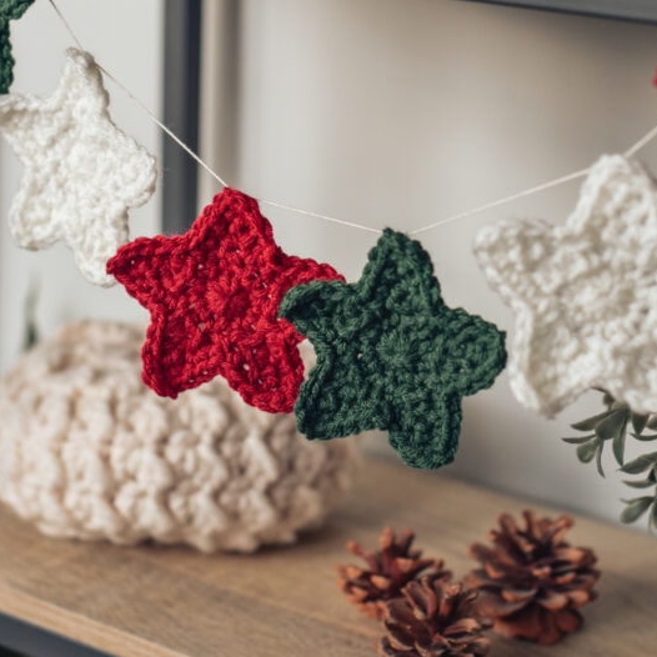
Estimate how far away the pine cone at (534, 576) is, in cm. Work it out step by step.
Edge pixels: (532, 511), (533, 643)
Actual size: about 7.7 cm
Apparent size = sqrt((533 - 532)^2 + (643 - 511)^2) = 132 px
Focal length: about 1270 px
Depth = focal length * actual size / apparent size = 1270 * 7.7 / 132 = 74.1 cm
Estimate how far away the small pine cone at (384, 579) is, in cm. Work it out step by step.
Edge pixels: (343, 592), (414, 534)
Actual size: about 5.3 cm
Apparent size = sqrt((414 - 343)^2 + (592 - 534)^2) = 92 px
Depth = focal length * actual size / apparent size = 1270 * 5.3 / 92 = 73.2 cm
